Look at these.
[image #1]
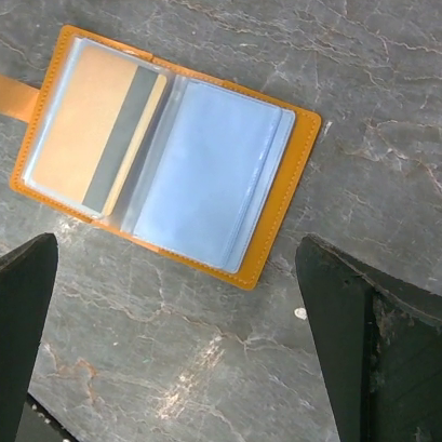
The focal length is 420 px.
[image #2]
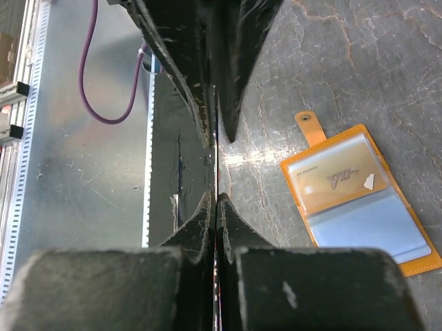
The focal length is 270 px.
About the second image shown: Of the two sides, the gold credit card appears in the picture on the right.
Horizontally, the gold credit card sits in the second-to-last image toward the left.
